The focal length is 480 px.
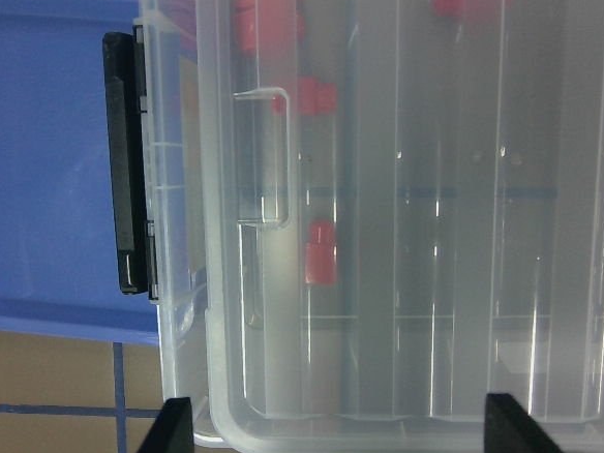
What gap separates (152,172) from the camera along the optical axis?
304 mm

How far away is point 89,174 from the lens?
0.47 metres

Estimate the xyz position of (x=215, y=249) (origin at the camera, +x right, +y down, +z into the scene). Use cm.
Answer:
(-4.9, 1.3, 27.3)

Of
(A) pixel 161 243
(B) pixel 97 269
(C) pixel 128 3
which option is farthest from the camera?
(B) pixel 97 269

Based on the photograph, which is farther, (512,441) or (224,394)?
(224,394)

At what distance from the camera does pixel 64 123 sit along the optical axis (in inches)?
18.39

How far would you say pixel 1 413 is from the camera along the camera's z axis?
51.1cm

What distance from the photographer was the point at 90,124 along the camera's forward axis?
466 millimetres

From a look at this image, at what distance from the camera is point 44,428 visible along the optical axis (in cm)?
51.1

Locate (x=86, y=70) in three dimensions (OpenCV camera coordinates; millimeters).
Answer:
(-207, -149, 460)

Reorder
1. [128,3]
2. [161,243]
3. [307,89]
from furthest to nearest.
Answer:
[128,3]
[161,243]
[307,89]

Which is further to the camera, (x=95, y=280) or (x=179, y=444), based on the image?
(x=95, y=280)

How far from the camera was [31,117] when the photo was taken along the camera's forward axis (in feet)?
1.53

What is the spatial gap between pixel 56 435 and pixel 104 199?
0.27 meters

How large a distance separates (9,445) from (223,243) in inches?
16.99

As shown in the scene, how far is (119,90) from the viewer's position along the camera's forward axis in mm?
317

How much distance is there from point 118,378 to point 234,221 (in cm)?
31.4

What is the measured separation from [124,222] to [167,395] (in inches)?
4.70

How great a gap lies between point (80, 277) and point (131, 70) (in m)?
0.26

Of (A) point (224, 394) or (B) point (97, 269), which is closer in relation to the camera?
(A) point (224, 394)

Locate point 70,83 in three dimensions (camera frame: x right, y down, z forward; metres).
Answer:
(-0.223, -0.138, 0.462)

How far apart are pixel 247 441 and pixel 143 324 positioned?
225 millimetres

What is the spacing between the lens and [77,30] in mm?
455
